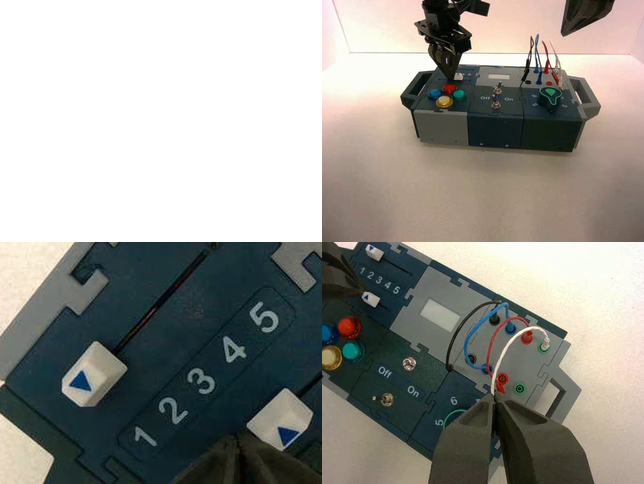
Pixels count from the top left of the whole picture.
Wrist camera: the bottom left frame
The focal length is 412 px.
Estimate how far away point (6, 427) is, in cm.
24.3
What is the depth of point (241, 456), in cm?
12.3
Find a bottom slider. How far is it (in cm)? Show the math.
Position in the image: (280, 420)
Opposite edges: (265, 406), (297, 438)
Apparent size = √((297 - 265)² + (438 - 406)²) = 45 px
Physical size ≈ 1.5 cm
Depth = focal length · physical size / apparent size = 412 · 1.5 / 45 = 13.7 cm
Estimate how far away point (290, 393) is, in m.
0.139
